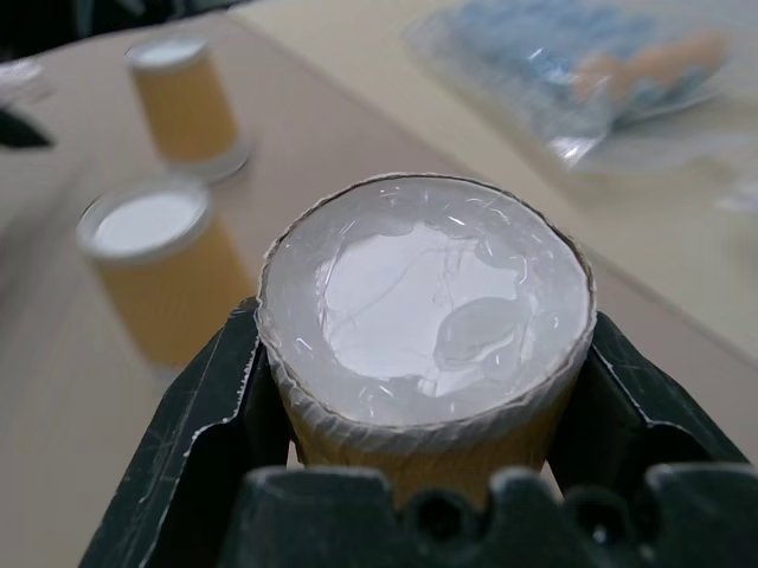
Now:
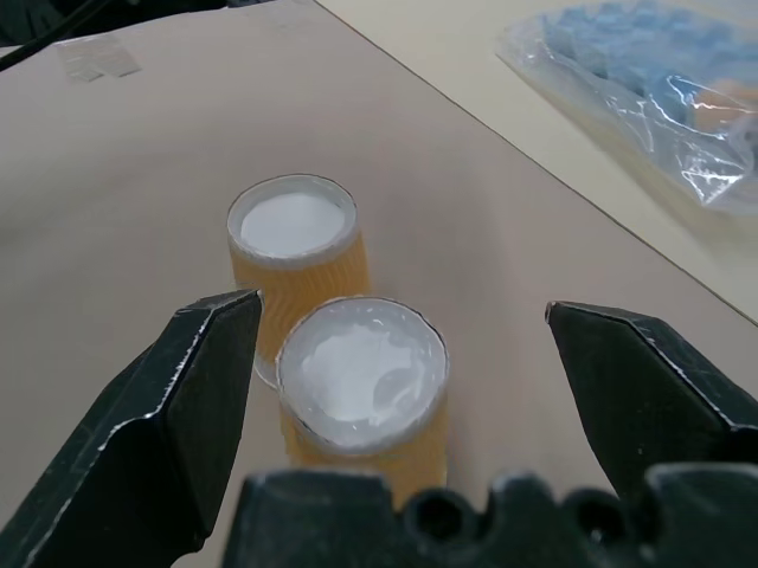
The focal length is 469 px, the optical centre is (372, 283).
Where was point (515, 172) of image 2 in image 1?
[413, 159]
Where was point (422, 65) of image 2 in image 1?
[332, 68]
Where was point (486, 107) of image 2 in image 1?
[390, 101]
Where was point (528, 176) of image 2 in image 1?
[425, 162]
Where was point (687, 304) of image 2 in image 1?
hidden
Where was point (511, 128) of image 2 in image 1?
[412, 118]
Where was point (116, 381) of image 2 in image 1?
on the gripper
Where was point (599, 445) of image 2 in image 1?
on the gripper
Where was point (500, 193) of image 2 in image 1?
hidden
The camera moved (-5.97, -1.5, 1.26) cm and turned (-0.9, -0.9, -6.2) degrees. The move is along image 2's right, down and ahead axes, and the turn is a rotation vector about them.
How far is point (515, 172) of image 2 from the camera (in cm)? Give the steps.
Match in image 1: (413, 159)
Lens distortion: small
Without the rotation = (413, 159) rotated by (0.9, 0.9, 6.2) degrees = (434, 156)
Shift in x = 434 - 515 = -81 px
Pixels from centre = 434 - 372 = 62 px
Depth = (focal length × move right - pixels from centre × move ahead) / shift = (469 × (-5.97) - 62 × 1.26) / (-81) = (-2799.93 - 78.12) / (-81) = -2878.05 / (-81) = 35.5 cm
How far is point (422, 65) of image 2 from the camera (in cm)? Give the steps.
Match in image 1: (332, 68)
Lens distortion: small
Without the rotation = (332, 68) rotated by (0.9, 0.9, 6.2) degrees = (363, 57)
Shift in x = 363 - 422 = -59 px
Pixels from centre = 363 - 372 = -9 px
Depth = (focal length × move right - pixels from centre × move ahead) / shift = (469 × (-5.97) - (-9) × 1.26) / (-59) = (-2799.93 - (-11.34)) / (-59) = -2788.59 / (-59) = 47.3 cm
